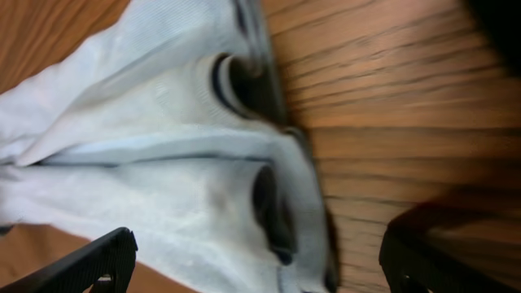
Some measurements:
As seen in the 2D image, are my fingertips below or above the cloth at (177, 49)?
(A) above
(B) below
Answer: B
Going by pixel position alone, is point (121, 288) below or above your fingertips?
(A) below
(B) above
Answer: A
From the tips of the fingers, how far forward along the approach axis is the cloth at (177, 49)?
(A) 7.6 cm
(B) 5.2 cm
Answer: B
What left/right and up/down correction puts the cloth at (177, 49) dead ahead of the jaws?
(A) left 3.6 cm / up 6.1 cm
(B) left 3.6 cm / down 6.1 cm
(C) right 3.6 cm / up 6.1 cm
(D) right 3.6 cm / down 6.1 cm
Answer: A
